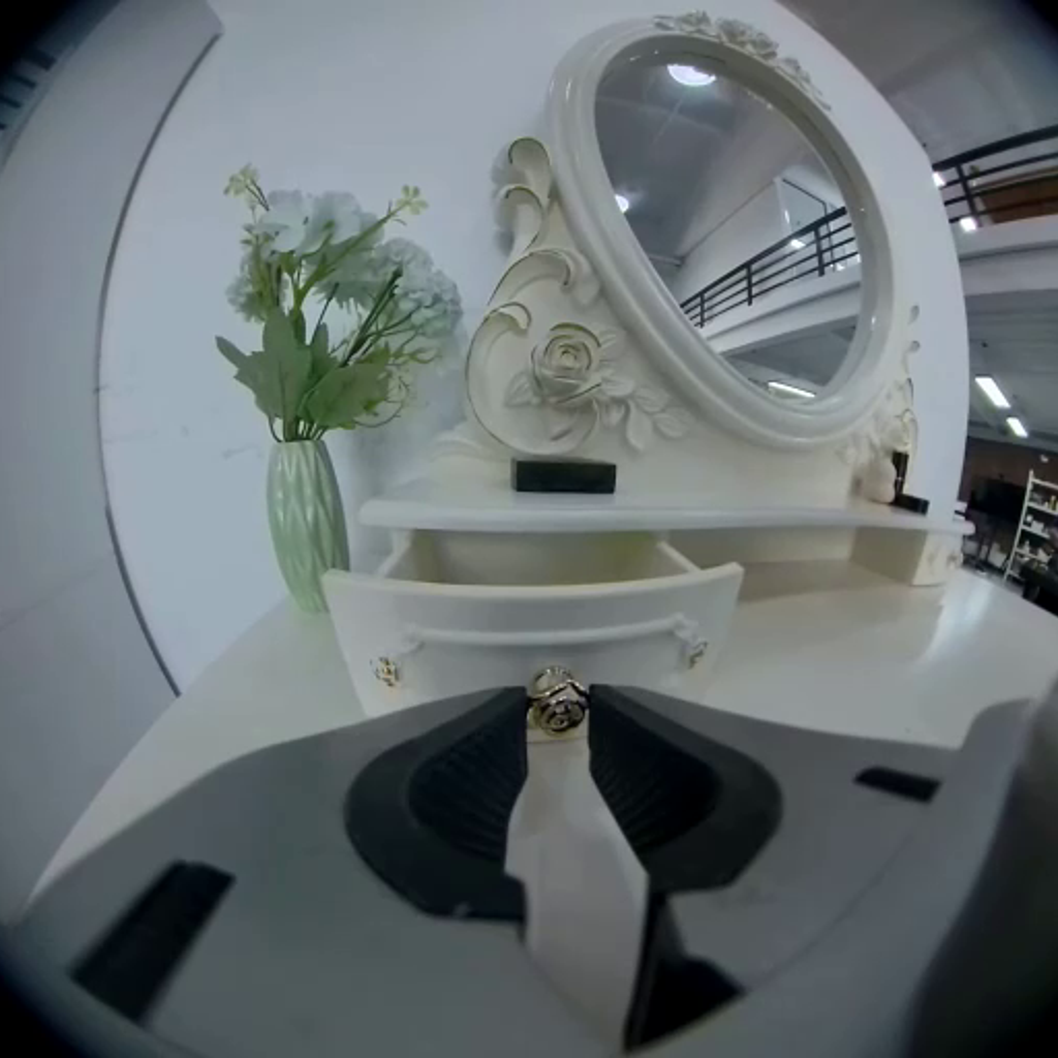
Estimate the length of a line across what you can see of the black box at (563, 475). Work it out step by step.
Real size ≈ 6.4 cm
Edges: (511, 474), (614, 477)
Size in pixels = √((614 − 511)² + (477 − 474)²) = 103 px
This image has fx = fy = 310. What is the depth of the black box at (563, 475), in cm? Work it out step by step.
Distance = focal length × real size / size in pixels = 310 × 6.4 / 103 = 19.3 cm
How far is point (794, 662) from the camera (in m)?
0.173
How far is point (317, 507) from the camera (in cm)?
18.1
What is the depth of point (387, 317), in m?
0.163
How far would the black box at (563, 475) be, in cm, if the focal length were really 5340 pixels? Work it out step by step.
Distance = focal length × real size / size in pixels = 5340 × 6.4 / 103 = 331.8 cm
